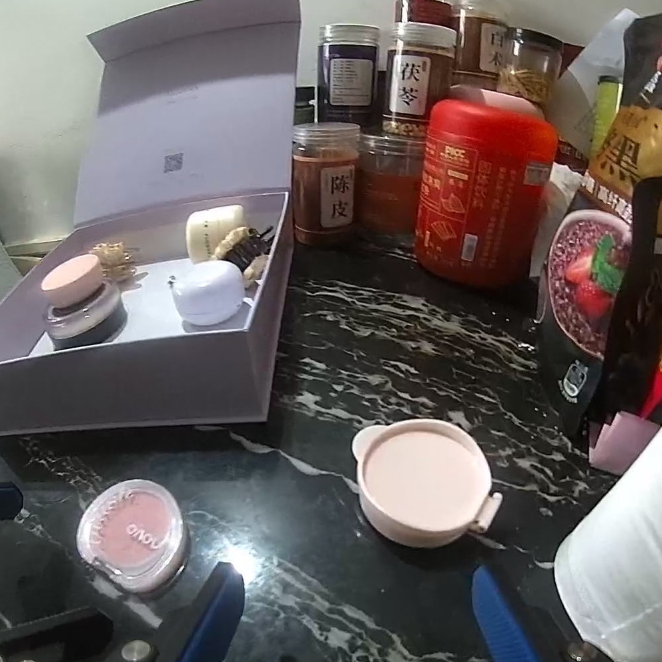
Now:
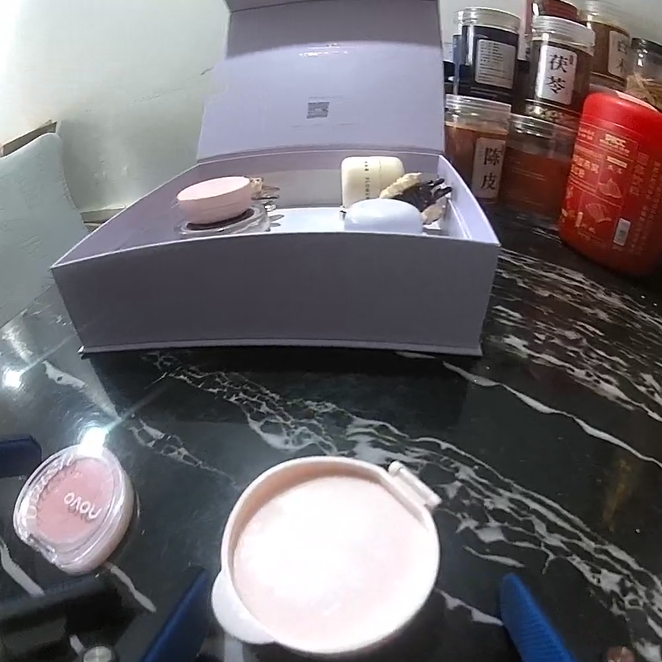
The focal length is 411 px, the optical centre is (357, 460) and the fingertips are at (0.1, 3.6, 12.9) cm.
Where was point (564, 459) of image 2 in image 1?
[317, 524]
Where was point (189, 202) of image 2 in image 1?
[50, 291]
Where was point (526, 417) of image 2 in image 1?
[292, 483]
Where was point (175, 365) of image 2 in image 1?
[39, 450]
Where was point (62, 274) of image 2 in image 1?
out of view
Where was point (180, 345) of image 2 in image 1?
[43, 431]
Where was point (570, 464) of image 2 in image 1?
[323, 527]
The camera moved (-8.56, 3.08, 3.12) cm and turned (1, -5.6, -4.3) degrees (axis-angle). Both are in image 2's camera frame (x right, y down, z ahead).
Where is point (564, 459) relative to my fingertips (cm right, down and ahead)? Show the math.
Same point in image 1: (317, 524)
Lens distortion: too large to triangulate
Estimated depth: about 15.1 cm
Right of the camera: about 8.3 cm
Down from the camera: about 0.0 cm
Offset = (right, down, depth) - fingertips = (8.3, 0.0, 15.1) - (0.1, 3.6, 12.9) = (8.2, -3.6, 2.2) cm
Between the fingers? no
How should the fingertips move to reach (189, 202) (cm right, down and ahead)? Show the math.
Same point in image 1: (50, 291)
Lens distortion: large, but it mostly cancels out here
With the camera's turn undone = (50, 291) rotated by (-1, 5.6, 4.3) degrees = (122, 290)
Parallax in y = 290 - 202 = 88 px
Pixels from centre = 290 - 460 = -170 px
Depth = (focal length * move down - pixels from centre * move ahead) / parallax = (411 * 3.08 - (-170) * 3.12) / 88 = (1265.88 - (-530.4)) / 88 = 1796.28 / 88 = 20.4 cm
Right of the camera: about -10.4 cm
Down from the camera: about -16.1 cm
Offset = (right, down, depth) - fingertips = (-10.4, -16.1, 20.4) - (0.1, 3.6, 12.9) = (-10.5, -19.7, 7.5) cm
Between the fingers? no
